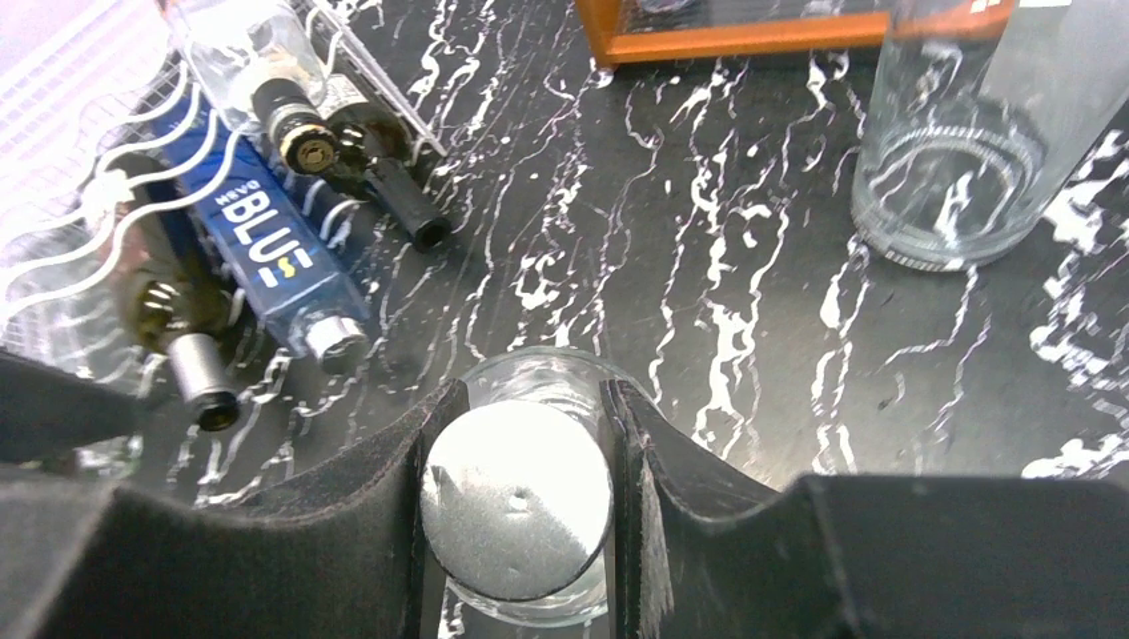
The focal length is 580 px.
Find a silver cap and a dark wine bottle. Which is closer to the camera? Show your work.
Silver cap: at (515, 493), depth ≈ 9.6 cm
Dark wine bottle: at (175, 302), depth ≈ 41.2 cm
Depths: 9.6 < 41.2
Closer to the camera: silver cap
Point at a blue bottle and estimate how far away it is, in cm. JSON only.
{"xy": [304, 296], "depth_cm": 36.2}
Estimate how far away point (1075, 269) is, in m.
0.294
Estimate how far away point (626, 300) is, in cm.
36.7
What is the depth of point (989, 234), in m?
0.285
